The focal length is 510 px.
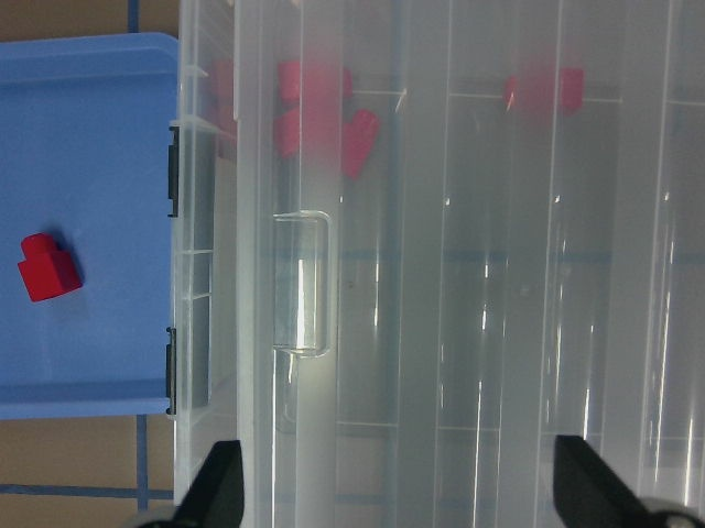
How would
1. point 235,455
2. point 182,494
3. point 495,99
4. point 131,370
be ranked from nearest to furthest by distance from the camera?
point 235,455, point 182,494, point 495,99, point 131,370

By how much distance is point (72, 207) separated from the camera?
18.93 inches

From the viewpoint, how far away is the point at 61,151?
0.48m

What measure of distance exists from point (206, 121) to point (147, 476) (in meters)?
0.37

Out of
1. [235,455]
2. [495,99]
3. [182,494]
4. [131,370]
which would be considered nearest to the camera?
[235,455]

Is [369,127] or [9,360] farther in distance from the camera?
[9,360]

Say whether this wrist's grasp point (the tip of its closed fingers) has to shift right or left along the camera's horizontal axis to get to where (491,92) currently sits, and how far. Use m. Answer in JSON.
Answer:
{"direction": "right", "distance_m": 0.110}

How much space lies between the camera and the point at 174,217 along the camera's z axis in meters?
0.31

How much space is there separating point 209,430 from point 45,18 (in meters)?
0.41

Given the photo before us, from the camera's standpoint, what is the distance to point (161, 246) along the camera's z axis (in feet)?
1.58

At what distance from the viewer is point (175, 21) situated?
1.526 ft

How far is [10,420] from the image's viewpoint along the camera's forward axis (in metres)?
0.50

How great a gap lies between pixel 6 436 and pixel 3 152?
10.90 inches

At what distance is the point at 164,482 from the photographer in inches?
19.74

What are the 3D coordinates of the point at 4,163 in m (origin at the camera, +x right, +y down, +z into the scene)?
(-0.330, -0.097, 0.479)

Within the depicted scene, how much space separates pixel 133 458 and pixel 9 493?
135 millimetres

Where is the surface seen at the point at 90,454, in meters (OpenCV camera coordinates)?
(-0.260, 0.186, 0.500)

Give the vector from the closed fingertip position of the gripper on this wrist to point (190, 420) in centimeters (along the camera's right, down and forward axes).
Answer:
(-11.5, 3.9, 15.7)

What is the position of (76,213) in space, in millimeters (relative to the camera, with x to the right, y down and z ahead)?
(-263, -49, 481)

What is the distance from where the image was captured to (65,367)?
1.621ft

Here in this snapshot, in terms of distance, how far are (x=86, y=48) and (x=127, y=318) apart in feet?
0.80

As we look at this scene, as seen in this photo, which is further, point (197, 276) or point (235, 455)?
point (197, 276)

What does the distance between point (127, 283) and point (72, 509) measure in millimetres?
237

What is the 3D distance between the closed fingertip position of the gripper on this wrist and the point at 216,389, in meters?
0.22

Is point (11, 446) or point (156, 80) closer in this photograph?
point (156, 80)

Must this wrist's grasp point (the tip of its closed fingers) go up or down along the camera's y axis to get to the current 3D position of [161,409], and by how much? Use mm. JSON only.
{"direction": "down", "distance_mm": 74}

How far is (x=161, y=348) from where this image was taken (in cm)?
48.8
